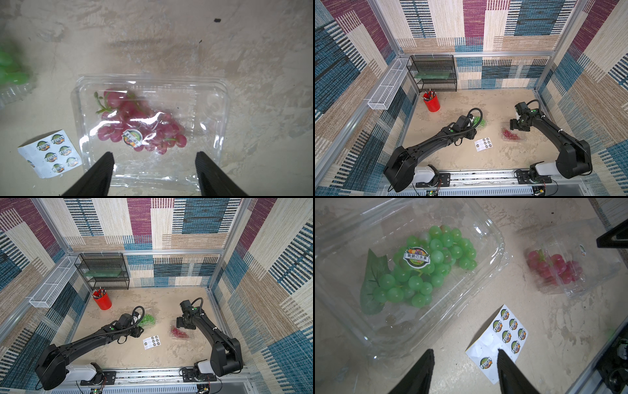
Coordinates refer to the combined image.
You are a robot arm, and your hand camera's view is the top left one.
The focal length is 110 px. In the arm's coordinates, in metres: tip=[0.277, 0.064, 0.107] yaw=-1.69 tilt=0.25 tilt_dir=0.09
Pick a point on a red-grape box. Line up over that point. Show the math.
Red-grape box: at (211, 118)
Where the gripper would land: (158, 117)
Offset right in the image ≈ 0.091 m
Offset up in the image ≈ -0.003 m
Image right, in the arm's axes = (cos(yaw), sin(yaw)) = (cos(-1.69), sin(-1.69)) = (-0.119, -0.993)
Image up, in the arm's axes = (-sin(yaw), cos(yaw)) = (0.993, -0.119)
Move = offset right × image right + offset up × image up = 0.091 × (-0.119, -0.993) + (-0.003) × (0.993, -0.119) = (-0.014, -0.090) m
Goal = tip + move = (0.277, 0.064) + (-0.014, -0.090) = (0.263, -0.026) m
Distance to move = √((-0.014)² + (-0.090)²) = 0.091 m
Already lined up (within 0.02 m)? 0.091 ≥ 0.02, so no
